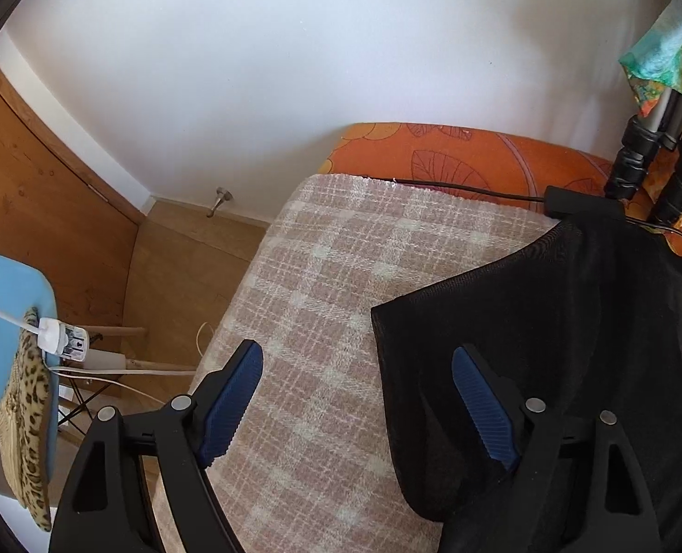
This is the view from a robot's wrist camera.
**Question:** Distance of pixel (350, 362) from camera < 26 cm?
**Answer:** yep

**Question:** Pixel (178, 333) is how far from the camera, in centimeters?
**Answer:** Around 76.6 cm.

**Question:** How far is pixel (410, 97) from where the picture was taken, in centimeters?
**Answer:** Close to 22.0 cm.

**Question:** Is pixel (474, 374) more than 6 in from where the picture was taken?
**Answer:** nope

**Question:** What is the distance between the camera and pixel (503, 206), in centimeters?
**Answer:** Looks like 17.0 cm.

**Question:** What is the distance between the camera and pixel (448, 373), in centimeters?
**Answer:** It's roughly 14.3 cm from the lens.

